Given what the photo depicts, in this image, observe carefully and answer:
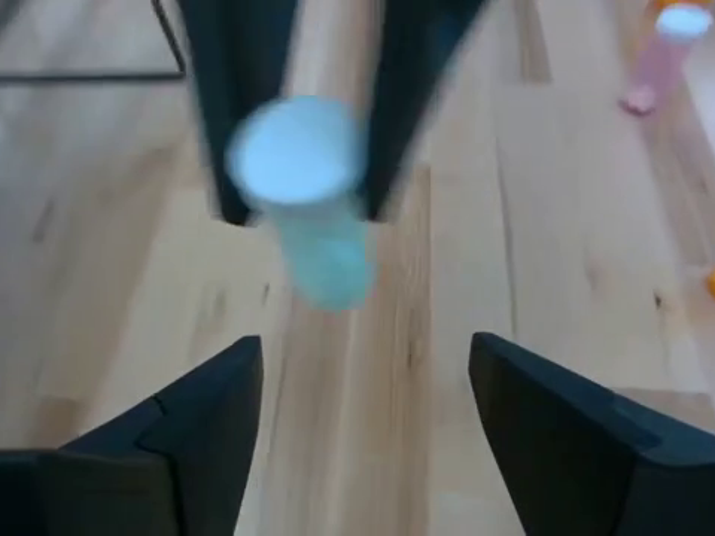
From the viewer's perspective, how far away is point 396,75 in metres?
0.090

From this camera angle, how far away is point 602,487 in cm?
6.6

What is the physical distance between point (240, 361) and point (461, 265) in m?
0.217

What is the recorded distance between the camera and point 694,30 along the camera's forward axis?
11.67 inches

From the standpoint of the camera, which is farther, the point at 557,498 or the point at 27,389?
the point at 27,389

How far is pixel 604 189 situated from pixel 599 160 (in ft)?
0.082

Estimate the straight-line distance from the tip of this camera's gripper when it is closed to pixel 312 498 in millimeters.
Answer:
147

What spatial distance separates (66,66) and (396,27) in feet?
1.406

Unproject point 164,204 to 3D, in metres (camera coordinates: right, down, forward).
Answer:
(-0.131, -0.043, 0.318)

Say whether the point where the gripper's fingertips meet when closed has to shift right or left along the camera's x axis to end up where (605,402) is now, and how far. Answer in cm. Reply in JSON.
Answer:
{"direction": "right", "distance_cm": 3.5}

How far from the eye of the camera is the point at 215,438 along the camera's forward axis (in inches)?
2.82

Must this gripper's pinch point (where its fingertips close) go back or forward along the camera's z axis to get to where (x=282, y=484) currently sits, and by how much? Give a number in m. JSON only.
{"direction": "forward", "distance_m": 0.118}

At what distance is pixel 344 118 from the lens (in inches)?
3.94

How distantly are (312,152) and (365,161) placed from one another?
0.44 inches

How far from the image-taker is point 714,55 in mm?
375

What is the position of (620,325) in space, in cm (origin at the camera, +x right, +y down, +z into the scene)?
(14.0, 3.1, 26.7)

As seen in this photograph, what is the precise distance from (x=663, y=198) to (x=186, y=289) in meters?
0.297

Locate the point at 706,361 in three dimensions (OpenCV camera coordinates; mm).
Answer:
(176, 47, 256)

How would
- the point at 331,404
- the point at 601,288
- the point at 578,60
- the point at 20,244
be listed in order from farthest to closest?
the point at 578,60 → the point at 20,244 → the point at 601,288 → the point at 331,404

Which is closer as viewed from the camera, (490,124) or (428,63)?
(428,63)

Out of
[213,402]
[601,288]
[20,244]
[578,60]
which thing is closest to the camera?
[213,402]

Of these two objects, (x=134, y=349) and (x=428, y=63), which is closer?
(x=428, y=63)

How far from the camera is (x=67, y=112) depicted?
1.216ft

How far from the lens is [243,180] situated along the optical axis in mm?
96

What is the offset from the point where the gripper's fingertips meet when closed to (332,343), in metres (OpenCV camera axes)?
(-0.016, 0.021, 0.155)

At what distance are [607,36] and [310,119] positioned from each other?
1.265 feet

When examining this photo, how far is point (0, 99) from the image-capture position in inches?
15.06
